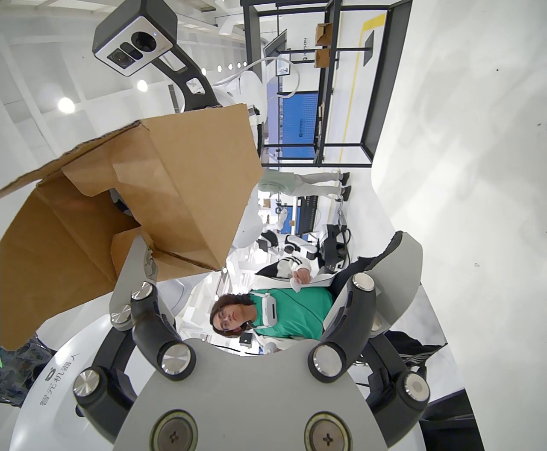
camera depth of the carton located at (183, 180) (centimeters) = 11
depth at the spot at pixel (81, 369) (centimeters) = 28
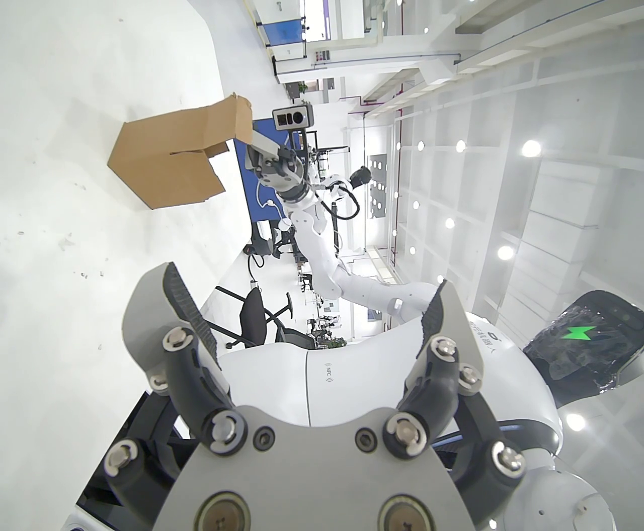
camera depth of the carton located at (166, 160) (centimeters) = 27
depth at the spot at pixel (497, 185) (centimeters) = 380
